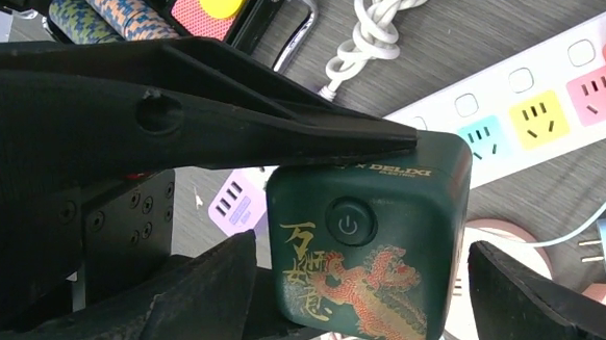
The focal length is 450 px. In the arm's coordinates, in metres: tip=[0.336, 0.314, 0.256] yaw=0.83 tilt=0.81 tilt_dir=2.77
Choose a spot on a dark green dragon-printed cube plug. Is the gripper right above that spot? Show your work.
Dark green dragon-printed cube plug: pixel (369, 217)
Spot straight below the gripper: (360, 244)
Error right in the image ≈ 0.011 m
Error up in the image ≈ 0.014 m
Image right, in the arm's axes = (cos(yaw), sin(yaw)) = (cos(0.83), sin(0.83)) = (0.675, 0.738)
Image up, in the arm's axes = (-sin(yaw), cos(yaw)) = (-0.738, 0.675)
Move = error right * image right + error up * image up = 0.011 * (0.675, 0.738) + 0.014 * (-0.738, 0.675) = (-0.003, 0.018) m
New position = tip + move = (0.336, 0.314) + (-0.003, 0.018) = (0.333, 0.332) m
Length of the move = sqrt((-0.003)^2 + 0.018^2) = 0.018 m
Lined up (within 0.02 m)? 0.018 < 0.02, so yes
